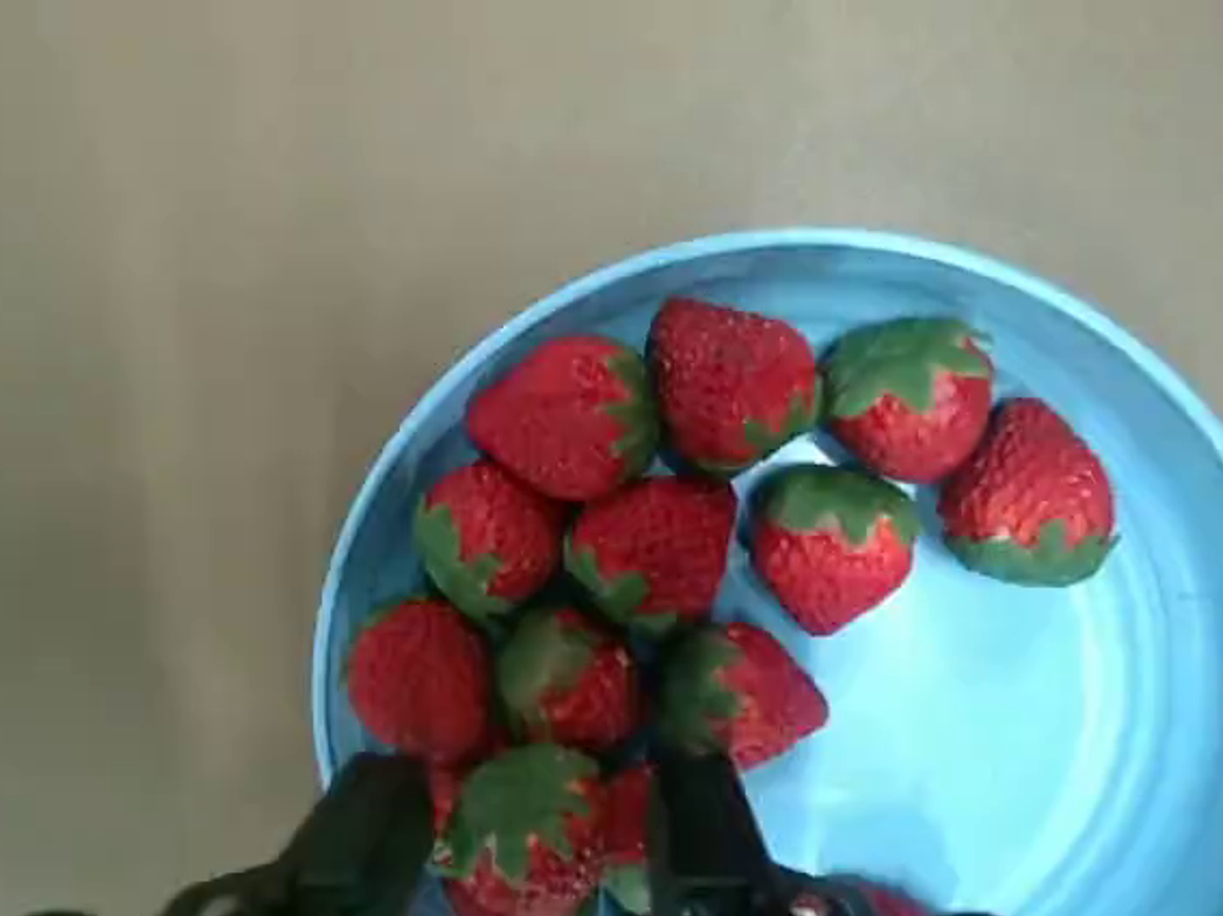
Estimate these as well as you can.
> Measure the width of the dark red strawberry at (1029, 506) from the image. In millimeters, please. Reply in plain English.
The span of the dark red strawberry at (1029, 506) from edge to edge is 29 millimeters.
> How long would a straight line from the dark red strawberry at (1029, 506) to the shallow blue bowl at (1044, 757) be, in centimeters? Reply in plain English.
Measured in 3D, the distance from the dark red strawberry at (1029, 506) to the shallow blue bowl at (1044, 757) is 6.8 centimeters.
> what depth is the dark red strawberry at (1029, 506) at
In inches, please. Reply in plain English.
The distance from the camera to the dark red strawberry at (1029, 506) is 5.9 inches.
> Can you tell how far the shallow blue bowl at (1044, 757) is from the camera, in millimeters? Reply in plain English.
Measured from the camera, the shallow blue bowl at (1044, 757) is 184 millimeters away.
